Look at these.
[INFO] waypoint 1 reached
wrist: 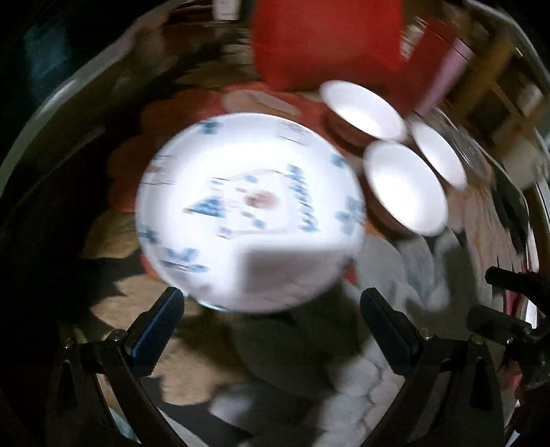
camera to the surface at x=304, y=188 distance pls Looks like 201 mm.
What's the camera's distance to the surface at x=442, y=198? Close to 182 mm.
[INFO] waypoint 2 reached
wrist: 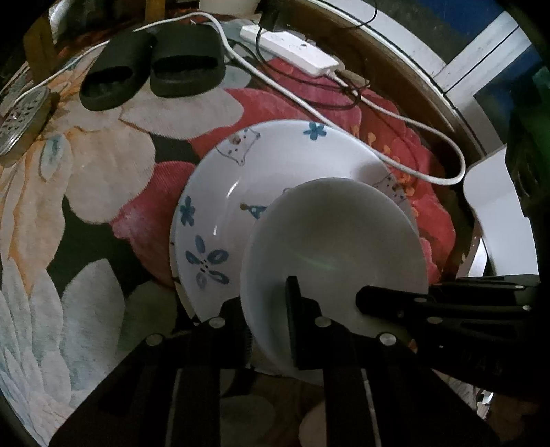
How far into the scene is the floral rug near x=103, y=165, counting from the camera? Depth: 150 mm.
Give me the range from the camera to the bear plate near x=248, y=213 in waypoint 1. Maybe 185 mm.
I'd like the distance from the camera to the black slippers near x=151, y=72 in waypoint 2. About 169 mm from the camera.
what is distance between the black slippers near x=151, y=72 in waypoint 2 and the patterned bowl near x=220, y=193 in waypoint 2 Close to 198 mm.
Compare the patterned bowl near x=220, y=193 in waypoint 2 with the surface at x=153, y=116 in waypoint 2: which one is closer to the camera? The nearer one is the patterned bowl near x=220, y=193 in waypoint 2.
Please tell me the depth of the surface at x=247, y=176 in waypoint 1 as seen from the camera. It's roughly 198 mm from the lens.
